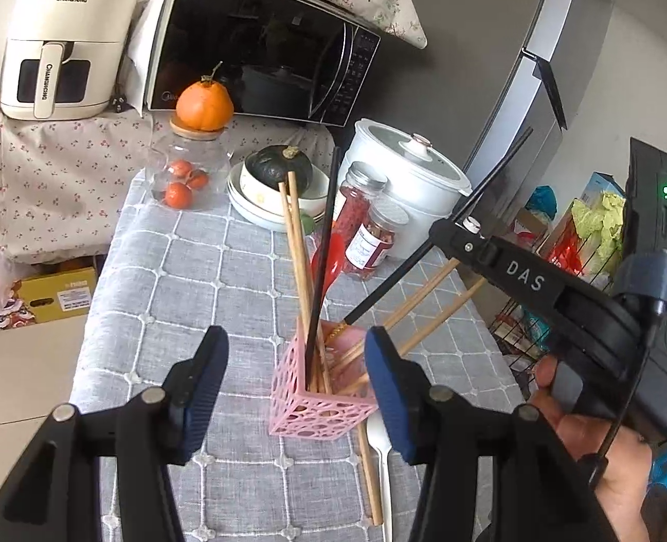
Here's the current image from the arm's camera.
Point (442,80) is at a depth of 64.7 cm.
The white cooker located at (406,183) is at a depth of 45.2 cm.
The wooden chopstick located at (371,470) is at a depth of 26.4 cm.
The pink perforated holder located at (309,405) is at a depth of 21.9 cm.
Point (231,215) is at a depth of 46.6 cm.
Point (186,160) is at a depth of 39.0 cm.
